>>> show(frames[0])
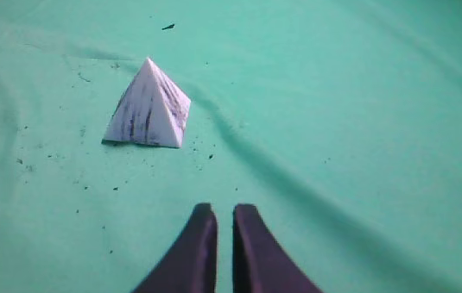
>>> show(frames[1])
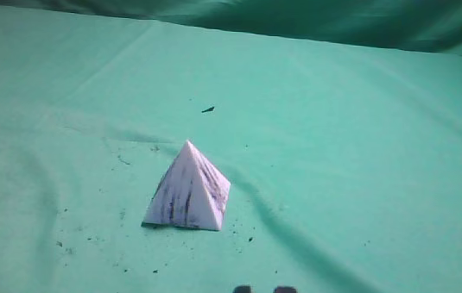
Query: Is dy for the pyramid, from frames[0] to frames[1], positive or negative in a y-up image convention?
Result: negative
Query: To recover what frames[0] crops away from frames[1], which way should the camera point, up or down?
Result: up
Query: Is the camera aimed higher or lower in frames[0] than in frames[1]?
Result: lower
